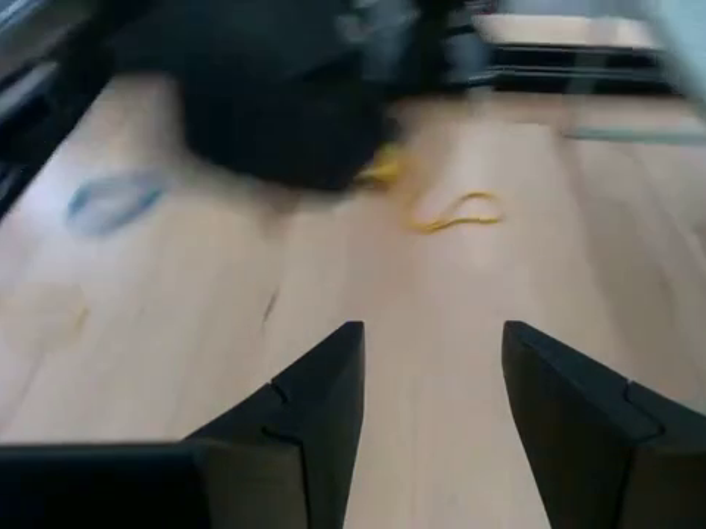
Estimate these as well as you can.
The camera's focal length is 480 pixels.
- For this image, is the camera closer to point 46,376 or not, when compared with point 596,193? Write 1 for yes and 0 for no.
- 1
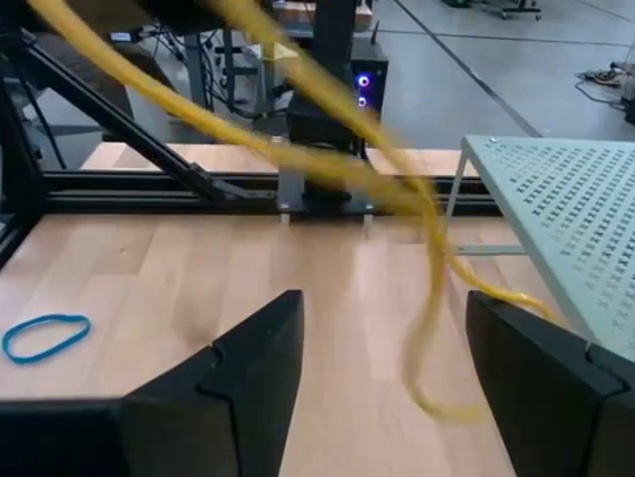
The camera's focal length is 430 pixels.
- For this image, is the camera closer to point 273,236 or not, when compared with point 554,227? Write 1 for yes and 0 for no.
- 0
